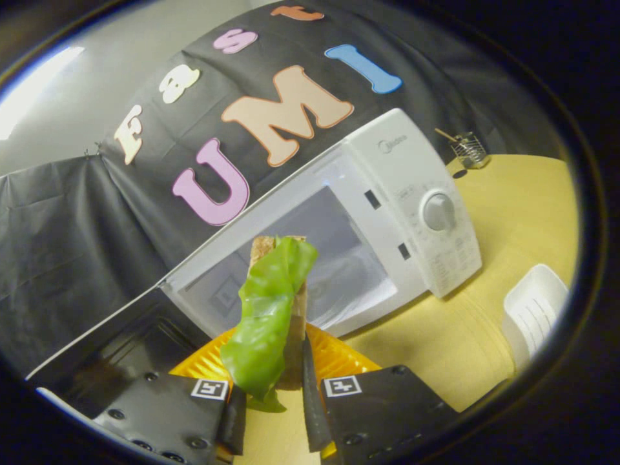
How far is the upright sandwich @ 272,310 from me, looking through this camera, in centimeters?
Along the camera's viewing axis, the upright sandwich @ 272,310 is 9.6 cm out.
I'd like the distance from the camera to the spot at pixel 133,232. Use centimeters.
The spot at pixel 133,232 sits 70.3 cm from the camera.
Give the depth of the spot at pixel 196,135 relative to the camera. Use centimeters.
The range from the camera to the spot at pixel 196,135 is 59.5 cm.
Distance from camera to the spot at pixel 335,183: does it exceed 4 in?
Yep.
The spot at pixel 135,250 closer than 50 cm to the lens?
Nope.
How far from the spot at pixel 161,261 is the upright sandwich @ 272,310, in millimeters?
A string stretched from the upright sandwich @ 272,310 to the spot at pixel 161,261 would measure 947 mm.
